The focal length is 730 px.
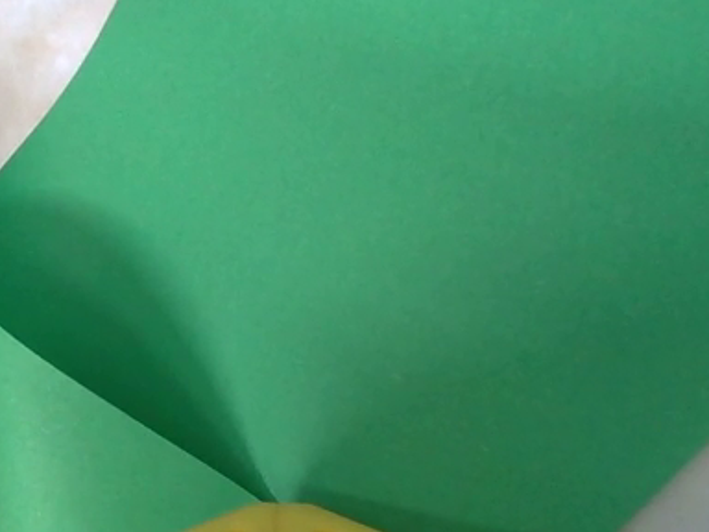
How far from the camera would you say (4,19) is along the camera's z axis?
4.39 inches

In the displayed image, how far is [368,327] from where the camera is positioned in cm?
9.0

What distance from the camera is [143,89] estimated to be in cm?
9.9

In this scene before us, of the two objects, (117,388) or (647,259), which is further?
(117,388)

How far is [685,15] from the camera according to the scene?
7.8 centimetres

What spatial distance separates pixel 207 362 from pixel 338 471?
2.2 cm

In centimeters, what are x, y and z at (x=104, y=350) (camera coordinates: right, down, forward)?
(-3.6, 1.2, 10.2)

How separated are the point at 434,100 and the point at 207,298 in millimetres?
39

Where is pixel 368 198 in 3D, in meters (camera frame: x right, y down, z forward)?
(0.002, -0.008, 0.090)

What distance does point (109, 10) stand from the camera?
0.105 metres

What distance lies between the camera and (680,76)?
79 millimetres

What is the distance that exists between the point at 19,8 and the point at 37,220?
3.6cm

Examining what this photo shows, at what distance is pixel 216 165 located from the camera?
0.313 ft

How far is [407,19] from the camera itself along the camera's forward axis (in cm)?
8.7

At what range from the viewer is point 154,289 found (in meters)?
0.098

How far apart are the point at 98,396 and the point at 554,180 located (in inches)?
2.68

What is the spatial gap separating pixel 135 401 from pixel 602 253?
0.064m

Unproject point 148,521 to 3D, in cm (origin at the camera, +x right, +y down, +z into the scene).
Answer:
(-2.9, 3.6, 9.9)

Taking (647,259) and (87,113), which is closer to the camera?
(647,259)

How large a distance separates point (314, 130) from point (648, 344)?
0.046 metres
